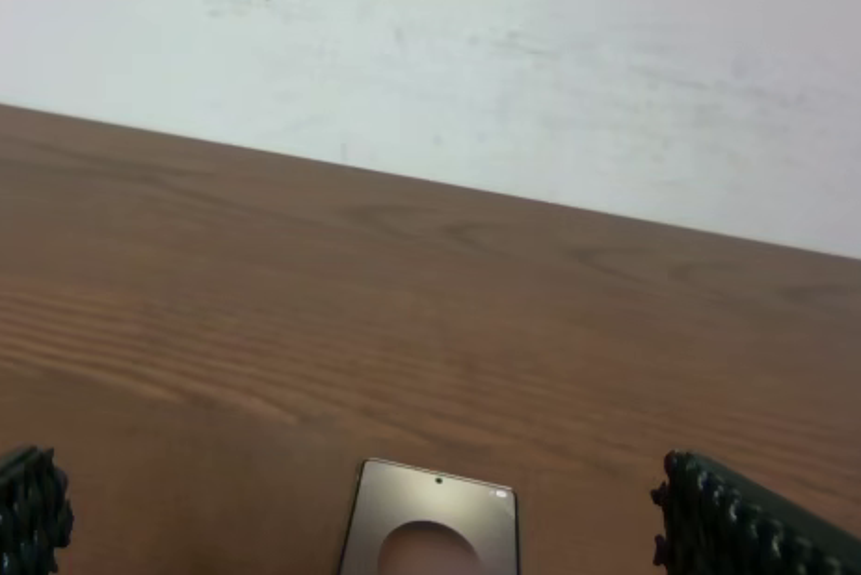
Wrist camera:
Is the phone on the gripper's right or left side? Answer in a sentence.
That's right.
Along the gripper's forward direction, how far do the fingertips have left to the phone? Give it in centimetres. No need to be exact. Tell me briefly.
Still 11 cm.
